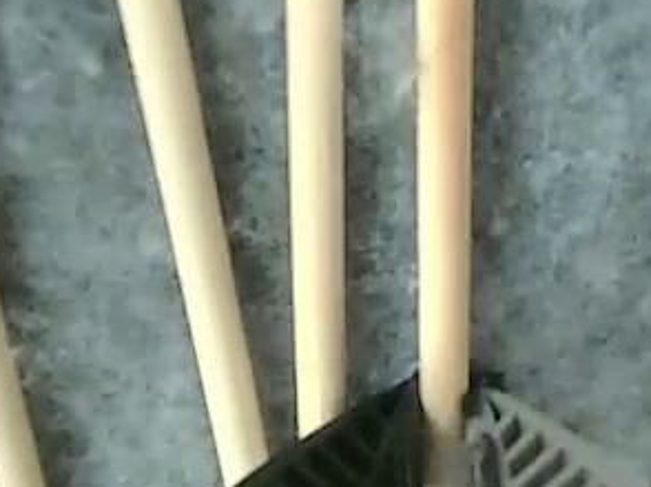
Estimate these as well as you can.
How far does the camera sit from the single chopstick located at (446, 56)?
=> 0.099 meters
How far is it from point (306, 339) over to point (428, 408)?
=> 0.017 meters
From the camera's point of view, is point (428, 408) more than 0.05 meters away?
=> yes
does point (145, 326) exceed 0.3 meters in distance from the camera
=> no
